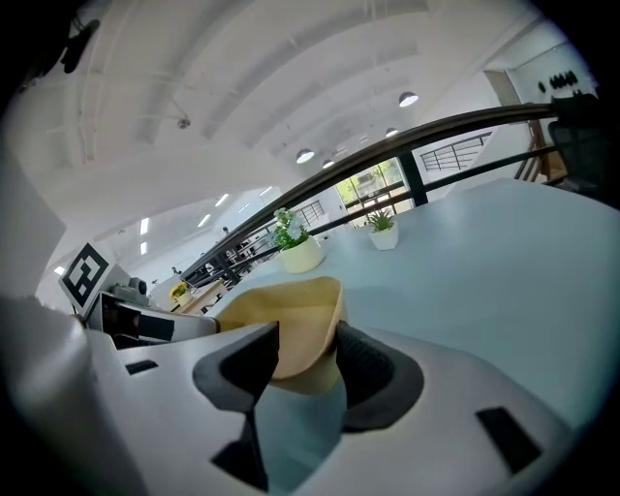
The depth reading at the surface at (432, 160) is 380 centimeters.
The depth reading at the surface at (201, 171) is 241 centimeters.
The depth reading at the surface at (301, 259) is 39 centimeters.
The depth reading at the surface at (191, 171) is 221 centimeters.
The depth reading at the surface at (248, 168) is 360 centimeters.
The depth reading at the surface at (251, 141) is 347 centimeters.
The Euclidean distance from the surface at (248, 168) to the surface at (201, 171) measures 146 centimeters.
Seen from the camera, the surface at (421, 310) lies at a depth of 14 centimeters.
